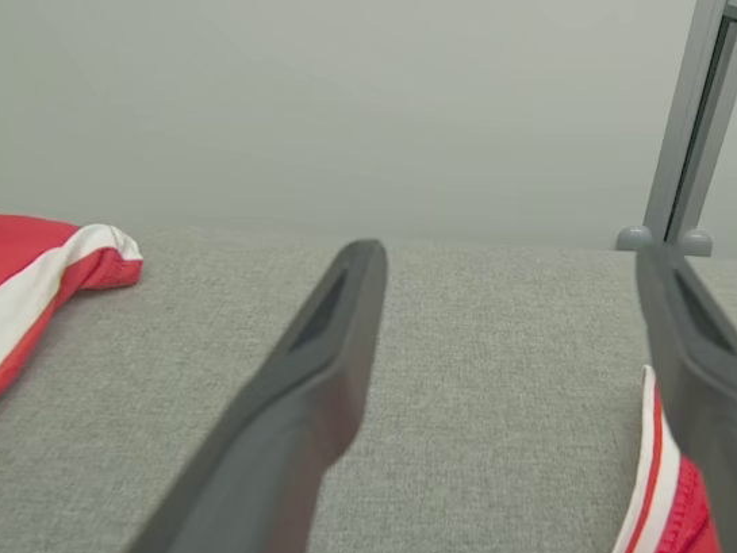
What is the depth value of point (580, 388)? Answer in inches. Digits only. 11.4
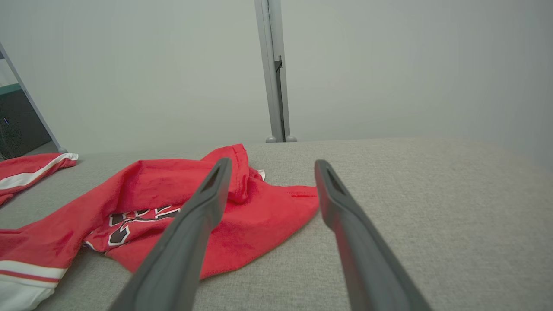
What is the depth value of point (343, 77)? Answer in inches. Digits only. 24.1
